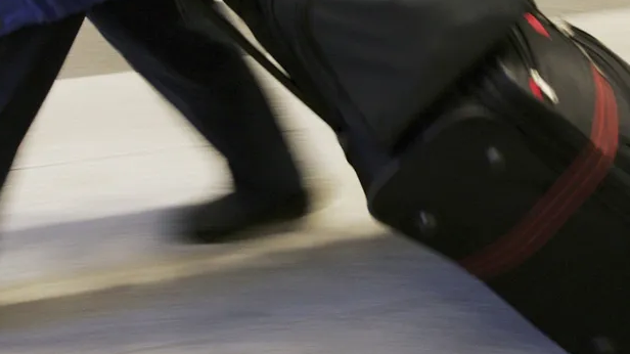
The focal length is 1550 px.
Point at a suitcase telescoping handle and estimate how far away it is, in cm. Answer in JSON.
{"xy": [212, 11], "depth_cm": 263.5}
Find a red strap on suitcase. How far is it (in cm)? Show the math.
Pixel: (557, 192)
Edges: (487, 278), (617, 101)
Apparent size = sqrt((617 - 487)^2 + (278 - 101)^2) = 220 px
True size: about 35.8 cm
Depth = focal length * true size / apparent size = 1550 * 35.8 / 220 = 252.2 cm
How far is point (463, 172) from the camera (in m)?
2.499
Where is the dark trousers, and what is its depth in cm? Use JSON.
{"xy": [6, 101], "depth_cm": 259.7}
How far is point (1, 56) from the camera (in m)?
2.561
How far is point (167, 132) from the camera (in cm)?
343.1
